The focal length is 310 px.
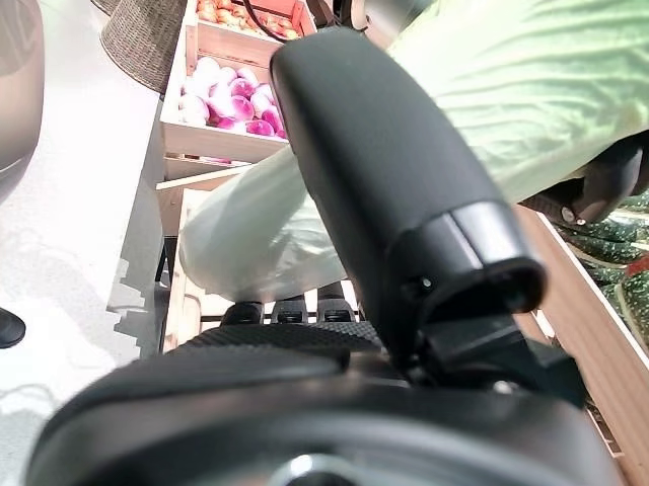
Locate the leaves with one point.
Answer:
[526,91]

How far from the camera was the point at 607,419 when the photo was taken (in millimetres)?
226
